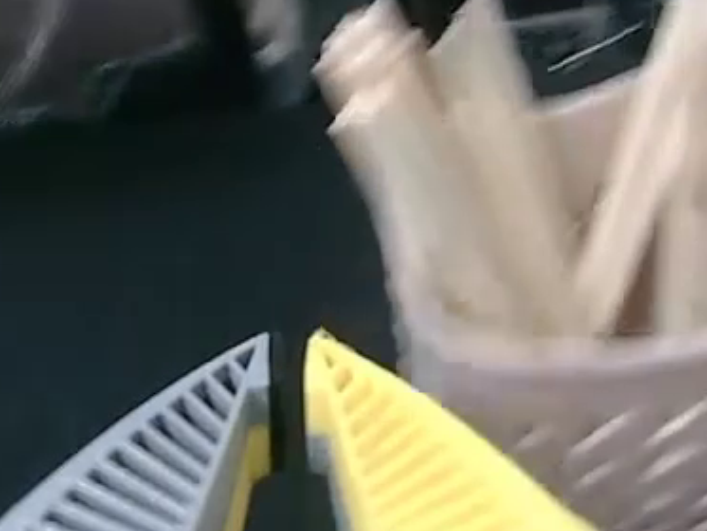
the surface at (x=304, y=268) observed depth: 38.1 cm.
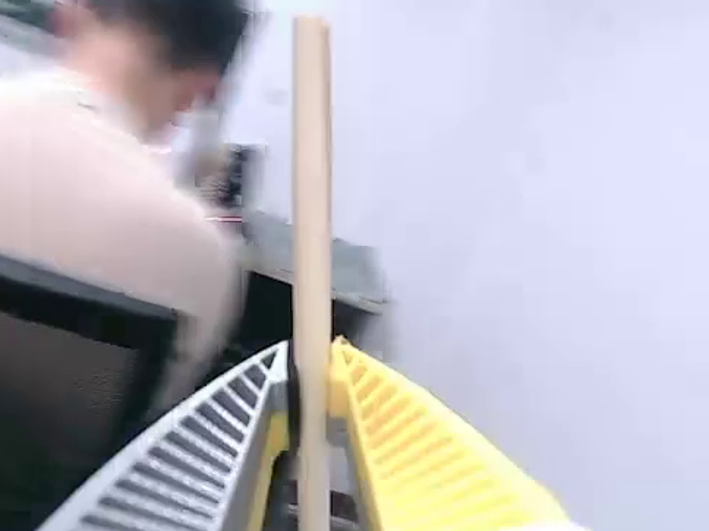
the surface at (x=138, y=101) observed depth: 74.9 cm.
